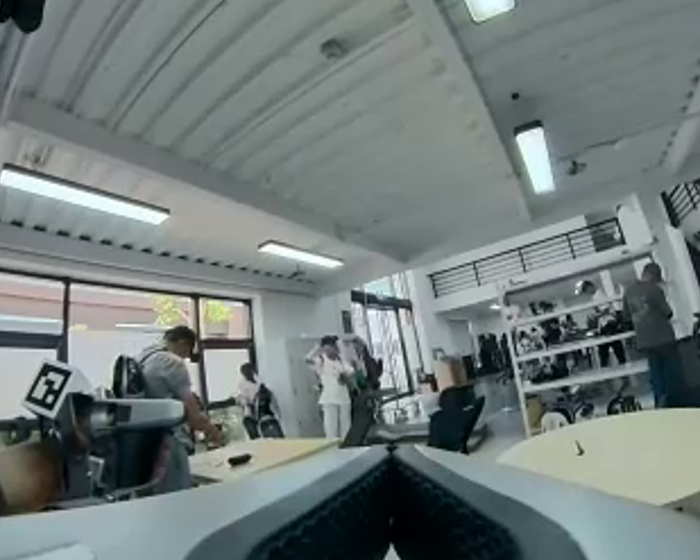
The point at x=193, y=257 lies at roughly 4.3m from the camera.
The point at x=245, y=255 has a depth from the camera of 4.5m.
The estimated depth of the point at x=617, y=7 from the camera is 1.3m.
Along the camera's viewing axis, the point at x=327, y=400 is 4.4m out.
